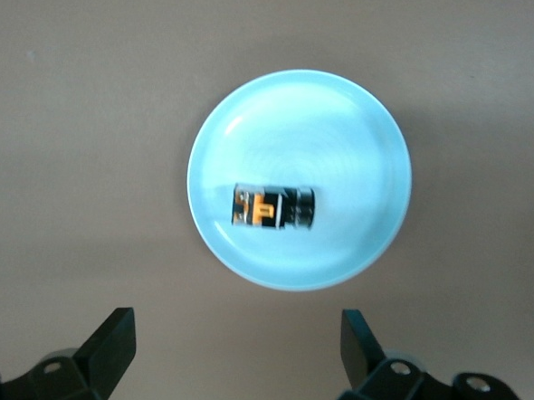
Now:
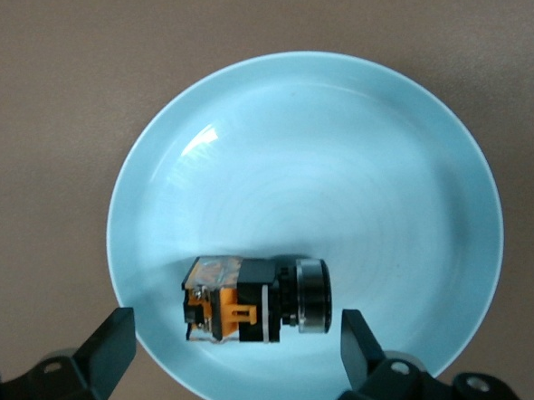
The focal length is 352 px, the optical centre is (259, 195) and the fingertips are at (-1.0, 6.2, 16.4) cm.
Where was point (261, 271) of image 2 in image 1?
[277, 189]
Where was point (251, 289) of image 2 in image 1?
[272, 196]
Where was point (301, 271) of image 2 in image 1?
[300, 193]
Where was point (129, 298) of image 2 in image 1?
[195, 201]
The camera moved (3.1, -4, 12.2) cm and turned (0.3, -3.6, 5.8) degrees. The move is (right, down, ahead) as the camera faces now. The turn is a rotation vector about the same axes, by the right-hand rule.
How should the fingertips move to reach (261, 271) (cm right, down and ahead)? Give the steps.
In image 1: (277, 189)
Lens distortion: small
Corrected for the turn = (277, 189) rotated by (-0.3, 3.6, -5.8) degrees = (299, 188)
Parallax in y = 188 - 271 = -83 px
Pixels from centre = 188 - 195 = -7 px
Depth = (focal length × move down - pixels from centre × move ahead) / parallax = (352 × (-4) - (-7) × 12.2) / (-83) = (-1408 - (-85.4)) / (-83) = -1322.6 / (-83) = 15.9 cm
Right of the camera = (x - centre x) × depth / focal length = (261 - 259) × 15.9 / 352 = 0.1 cm
Down from the camera = (y - centre y) × depth / focal length = (271 - 195) × 15.9 / 352 = 3.4 cm
Offset = (right, down, depth) - fingertips = (0.1, 3.4, 15.9) - (-1.0, 6.2, 16.4) = (1.1, -2.8, -0.5) cm
Between the fingers? no
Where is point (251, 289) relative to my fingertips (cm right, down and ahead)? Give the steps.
In image 1: (272, 196)
Lens distortion: small
Corrected for the turn = (272, 196) rotated by (-0.3, 3.6, -5.8) degrees = (294, 195)
Parallax in y = 195 - 289 = -94 px
Pixels from centre = 195 - 195 = 0 px
Depth = (focal length × move down - pixels from centre × move ahead) / parallax = (352 × (-4) - 0 × 12.2) / (-94) = (-1408 - 0) / (-94) = -1408 / (-94) = 15.0 cm
Right of the camera = (x - centre x) × depth / focal length = (251 - 259) × 15.0 / 352 = -0.3 cm
Down from the camera = (y - centre y) × depth / focal length = (289 - 195) × 15.0 / 352 = 4.0 cm
Offset = (right, down, depth) - fingertips = (-0.3, 4.0, 15.0) - (-1.0, 6.2, 16.4) = (0.7, -2.2, -1.4) cm
Between the fingers? no
